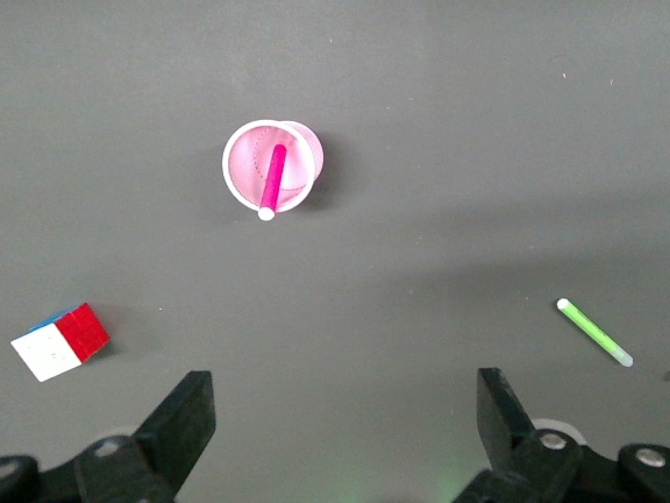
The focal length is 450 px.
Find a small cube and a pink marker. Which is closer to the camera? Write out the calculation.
Small cube: pixel (61, 342), depth ≈ 52.8 cm
Pink marker: pixel (268, 209), depth ≈ 42.9 cm
Comparison: 42.9 < 52.8
Closer: pink marker
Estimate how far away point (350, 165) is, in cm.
53.4
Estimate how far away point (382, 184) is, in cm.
53.9
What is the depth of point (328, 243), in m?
0.56
